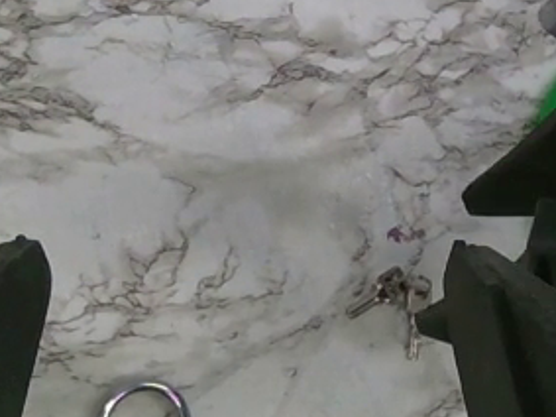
between the spot at pixel x=63, y=256 and the spot at pixel x=458, y=50 which is further from camera
The spot at pixel x=458, y=50, by depth.

I need the actual distance from the spot at pixel x=89, y=168 to the spot at pixel x=63, y=256, not the on-screen one.
About 4.4 cm, straight-line.

How far away does the spot at pixel x=65, y=99 sit from the point where this was shot?
I'd estimate 37.0 cm.

depth from camera for the spot at pixel x=498, y=303
11.8 cm.

Please report the distance between the lens and the spot at pixel x=256, y=258.
Around 39.8 cm.

